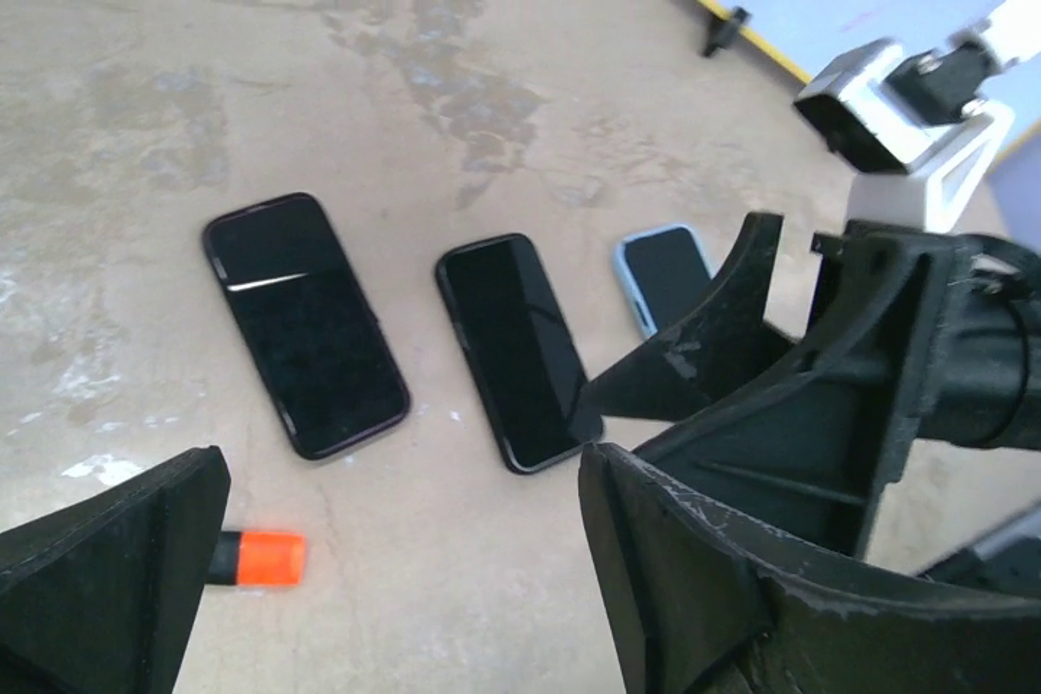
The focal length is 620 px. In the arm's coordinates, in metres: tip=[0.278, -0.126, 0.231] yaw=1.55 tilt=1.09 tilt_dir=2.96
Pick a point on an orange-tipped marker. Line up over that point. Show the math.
Orange-tipped marker: at (259, 557)
Where the gripper would land: (300, 483)
Offset right in the image ≈ -0.020 m
Offset up in the image ≈ -0.038 m
Image right, in the arm's axes = (cos(yaw), sin(yaw)) = (cos(1.55), sin(1.55)) = (0.021, 1.000)
Image up, in the arm's axes = (-sin(yaw), cos(yaw)) = (-1.000, 0.021)
Move = offset right × image right + offset up × image up = -0.020 × (0.021, 1.000) + (-0.038) × (-1.000, 0.021) = (0.038, -0.021) m
Goal = tip + move = (0.278, -0.126) + (0.038, -0.021) = (0.316, -0.147) m
Distance to move = √(0.038² + (-0.021)²) = 0.043 m
Lined up to begin with (within 0.02 m)? 0.043 ≥ 0.02, so no
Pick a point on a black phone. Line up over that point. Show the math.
Black phone: at (307, 318)
Where the gripper would land: (300, 483)
Offset right in the image ≈ -0.003 m
Offset up in the image ≈ 0.094 m
Image right, in the arm's axes = (cos(yaw), sin(yaw)) = (cos(1.55), sin(1.55)) = (0.021, 1.000)
Image up, in the arm's axes = (-sin(yaw), cos(yaw)) = (-1.000, 0.021)
Move = offset right × image right + offset up × image up = -0.003 × (0.021, 1.000) + 0.094 × (-1.000, 0.021) = (-0.094, -0.001) m
Goal = tip + move = (0.278, -0.126) + (-0.094, -0.001) = (0.184, -0.127) m
Distance to move = √((-0.094)² + (-0.001)²) = 0.094 m
Lined up to begin with (within 0.02 m)? 0.094 ≥ 0.02, so no
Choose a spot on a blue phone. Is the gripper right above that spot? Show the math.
Blue phone: at (664, 271)
Where the gripper would land: (300, 483)
Offset right in the image ≈ 0.250 m
Offset up in the image ≈ 0.155 m
Image right, in the arm's axes = (cos(yaw), sin(yaw)) = (cos(1.55), sin(1.55)) = (0.021, 1.000)
Image up, in the arm's axes = (-sin(yaw), cos(yaw)) = (-1.000, 0.021)
Move = offset right × image right + offset up × image up = 0.250 × (0.021, 1.000) + 0.155 × (-1.000, 0.021) = (-0.150, 0.253) m
Goal = tip + move = (0.278, -0.126) + (-0.150, 0.253) = (0.128, 0.127) m
Distance to move = √((-0.150)² + 0.253²) = 0.294 m
Lined up (within 0.02 m)? 0.294 ≥ 0.02, so no
